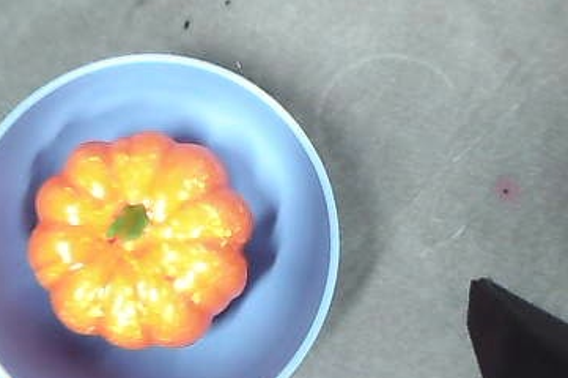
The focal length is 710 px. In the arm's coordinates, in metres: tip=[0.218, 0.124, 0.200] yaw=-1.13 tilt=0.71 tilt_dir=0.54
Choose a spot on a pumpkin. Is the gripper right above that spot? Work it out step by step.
Pumpkin: at (142, 237)
Going straight down, the gripper lands at: (238, 345)
Gap right in the image ≈ -0.033 m
Gap up in the image ≈ 0.034 m
Image right, in the arm's axes = (cos(yaw), sin(yaw)) = (cos(-1.13), sin(-1.13)) = (0.427, -0.904)
Image up, in the arm's axes = (-sin(yaw), cos(yaw)) = (0.904, 0.427)
Move = gap right × image right + gap up × image up = -0.033 × (0.427, -0.904) + 0.034 × (0.904, 0.427) = (0.017, 0.044) m
Target = tip + move = (0.218, 0.124) + (0.017, 0.044) = (0.235, 0.168) m
Length of the move = √(0.017² + 0.044²) = 0.047 m
Lined up (within 0.02 m)? 0.047 ≥ 0.02, so no
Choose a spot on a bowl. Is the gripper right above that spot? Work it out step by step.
Bowl: at (296, 233)
Going straight down, the gripper lands at: (238, 345)
Gap right in the image ≈ 0.023 m
Gap up in the image ≈ 0.042 m
Image right, in the arm's axes = (cos(yaw), sin(yaw)) = (cos(-1.13), sin(-1.13)) = (0.427, -0.904)
Image up, in the arm's axes = (-sin(yaw), cos(yaw)) = (0.904, 0.427)
Move = gap right × image right + gap up × image up = 0.023 × (0.427, -0.904) + 0.042 × (0.904, 0.427) = (0.048, -0.003) m
Target = tip + move = (0.218, 0.124) + (0.048, -0.003) = (0.266, 0.121) m
Length of the move = √(0.048² + (-0.003)²) = 0.048 m
Lined up (within 0.02 m)? 0.048 ≥ 0.02, so no
